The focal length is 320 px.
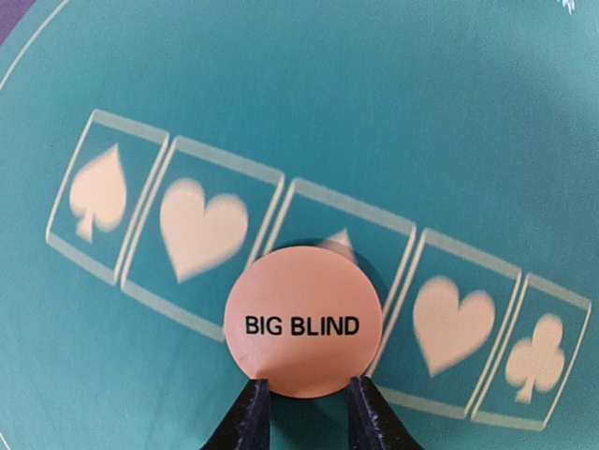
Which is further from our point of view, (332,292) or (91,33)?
(91,33)

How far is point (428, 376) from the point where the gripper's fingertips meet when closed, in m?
0.040

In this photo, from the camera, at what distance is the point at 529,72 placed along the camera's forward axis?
103mm

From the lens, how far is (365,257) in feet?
0.320

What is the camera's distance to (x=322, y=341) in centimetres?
8.8

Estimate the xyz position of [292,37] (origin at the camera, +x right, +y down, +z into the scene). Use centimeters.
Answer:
(-0.4, -7.0, 10.6)

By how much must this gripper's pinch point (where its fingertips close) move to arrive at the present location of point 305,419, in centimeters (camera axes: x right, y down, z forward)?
(-0.1, 1.1, 0.1)

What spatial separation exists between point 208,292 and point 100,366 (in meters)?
0.057

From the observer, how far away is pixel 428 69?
10.4 centimetres

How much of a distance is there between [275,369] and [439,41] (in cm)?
13.3

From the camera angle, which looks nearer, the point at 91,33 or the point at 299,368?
the point at 299,368

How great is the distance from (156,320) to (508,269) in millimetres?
124

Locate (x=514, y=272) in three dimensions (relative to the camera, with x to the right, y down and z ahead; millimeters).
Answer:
(75, 17, 95)

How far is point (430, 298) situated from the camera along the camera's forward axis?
9.6cm

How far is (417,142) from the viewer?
101mm

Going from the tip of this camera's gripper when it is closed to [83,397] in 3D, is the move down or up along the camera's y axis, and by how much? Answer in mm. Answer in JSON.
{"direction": "down", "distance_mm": 17}

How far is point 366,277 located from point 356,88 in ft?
0.209

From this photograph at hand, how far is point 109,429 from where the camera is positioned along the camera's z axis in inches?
3.68

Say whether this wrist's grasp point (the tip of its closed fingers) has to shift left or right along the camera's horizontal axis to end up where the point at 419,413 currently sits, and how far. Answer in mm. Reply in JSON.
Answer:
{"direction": "right", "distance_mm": 38}

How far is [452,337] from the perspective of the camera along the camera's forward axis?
9.4 centimetres

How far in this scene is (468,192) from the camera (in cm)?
9.9

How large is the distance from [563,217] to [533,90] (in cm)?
5.4

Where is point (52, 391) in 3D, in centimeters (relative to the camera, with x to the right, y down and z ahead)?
(-11.1, 7.4, 9.5)

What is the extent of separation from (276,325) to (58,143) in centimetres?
11.9
